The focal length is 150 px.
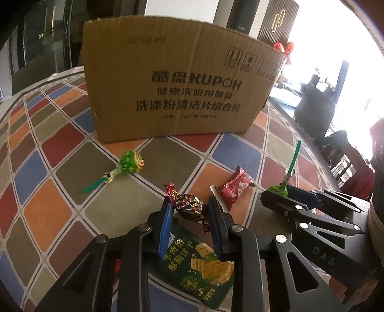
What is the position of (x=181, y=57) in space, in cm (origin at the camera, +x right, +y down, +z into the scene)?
(-0.8, -9.6, 10.8)

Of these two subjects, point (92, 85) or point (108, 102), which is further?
point (108, 102)

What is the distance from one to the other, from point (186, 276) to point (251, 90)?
21.2 centimetres

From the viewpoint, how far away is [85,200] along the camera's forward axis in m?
0.122

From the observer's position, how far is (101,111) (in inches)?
5.06

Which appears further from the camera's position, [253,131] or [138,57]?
[253,131]

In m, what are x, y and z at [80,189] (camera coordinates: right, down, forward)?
(-0.121, 0.029, 0.127)

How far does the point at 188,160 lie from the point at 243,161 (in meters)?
0.079

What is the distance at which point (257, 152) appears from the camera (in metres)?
0.217

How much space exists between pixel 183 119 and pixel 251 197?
12.7cm

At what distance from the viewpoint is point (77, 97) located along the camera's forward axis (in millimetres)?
229

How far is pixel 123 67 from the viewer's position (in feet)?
0.326

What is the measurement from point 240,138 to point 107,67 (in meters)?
0.210

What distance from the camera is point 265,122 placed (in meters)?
0.286

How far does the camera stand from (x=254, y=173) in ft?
0.618

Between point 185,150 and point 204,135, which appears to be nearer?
point 185,150

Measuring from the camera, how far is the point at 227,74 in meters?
0.135

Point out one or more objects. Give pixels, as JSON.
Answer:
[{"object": "window", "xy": [355, 79]}]
